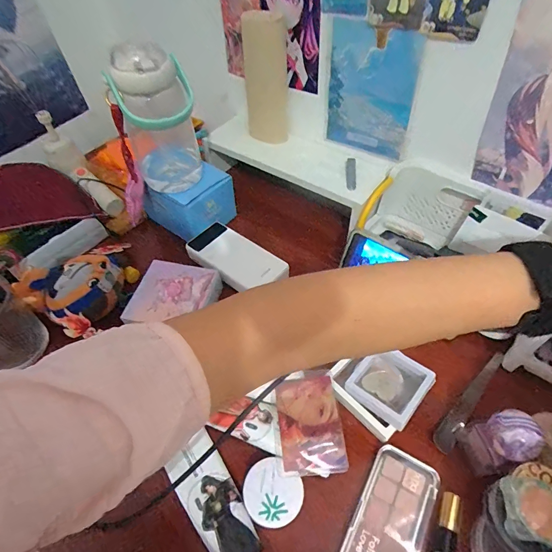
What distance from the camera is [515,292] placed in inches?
8.24

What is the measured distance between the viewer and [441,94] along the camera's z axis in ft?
1.404

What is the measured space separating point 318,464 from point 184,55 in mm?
626

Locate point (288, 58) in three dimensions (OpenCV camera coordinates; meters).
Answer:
(0.017, -0.299, 0.493)

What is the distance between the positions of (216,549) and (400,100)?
20.38 inches

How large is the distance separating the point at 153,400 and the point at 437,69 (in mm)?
447

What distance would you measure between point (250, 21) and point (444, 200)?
349mm

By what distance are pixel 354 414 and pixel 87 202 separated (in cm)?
49.7

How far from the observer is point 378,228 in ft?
1.801

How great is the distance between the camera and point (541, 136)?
1.261 feet

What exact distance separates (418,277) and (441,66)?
31.6 centimetres

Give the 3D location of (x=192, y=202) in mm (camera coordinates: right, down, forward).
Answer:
(-115, -101, 492)

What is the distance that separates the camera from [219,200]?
52.0cm

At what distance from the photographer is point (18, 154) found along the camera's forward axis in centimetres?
59.3

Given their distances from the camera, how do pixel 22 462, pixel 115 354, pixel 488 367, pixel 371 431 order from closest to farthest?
pixel 22 462 < pixel 115 354 < pixel 371 431 < pixel 488 367

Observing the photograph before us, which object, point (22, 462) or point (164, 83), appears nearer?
point (22, 462)

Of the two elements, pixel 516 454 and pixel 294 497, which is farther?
pixel 294 497

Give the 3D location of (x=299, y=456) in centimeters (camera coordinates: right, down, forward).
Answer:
(2.3, 17.8, 35.3)

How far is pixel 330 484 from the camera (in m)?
0.344

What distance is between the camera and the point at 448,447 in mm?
370

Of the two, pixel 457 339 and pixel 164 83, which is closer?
pixel 164 83

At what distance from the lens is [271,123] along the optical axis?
584 mm

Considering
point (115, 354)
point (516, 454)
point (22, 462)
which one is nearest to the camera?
point (22, 462)
